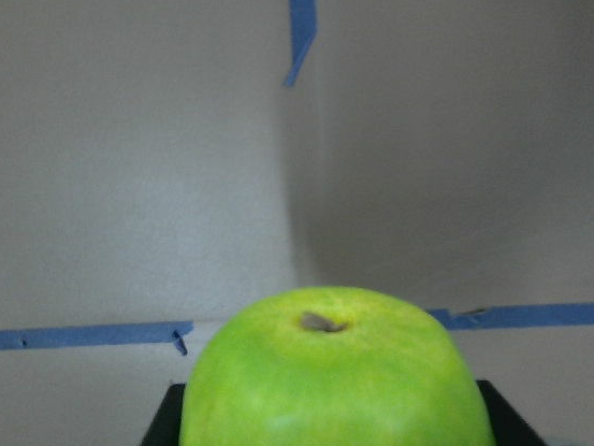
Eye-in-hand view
the spot at (196, 187) distance to camera	204 millimeters
nearer of the spot at (199, 372) and the spot at (148, 54)	the spot at (199, 372)
lens-to-spot at (450, 95) distance	187 millimeters
distance camera to the spot at (99, 229)	211 millimeters
depth at the spot at (284, 119)	194 millimeters
depth of the spot at (314, 188)	200 millimeters
